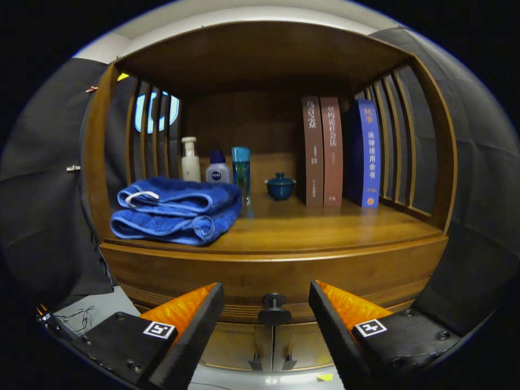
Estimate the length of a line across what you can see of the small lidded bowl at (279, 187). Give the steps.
Real size: about 6.3 cm
Edge pixels: (268, 179), (291, 194)
Apparent size = sqrt((291 - 268)^2 + (194 - 179)^2) = 27 px
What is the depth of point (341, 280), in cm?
18.9
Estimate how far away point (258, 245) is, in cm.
20.9
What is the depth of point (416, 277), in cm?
19.0
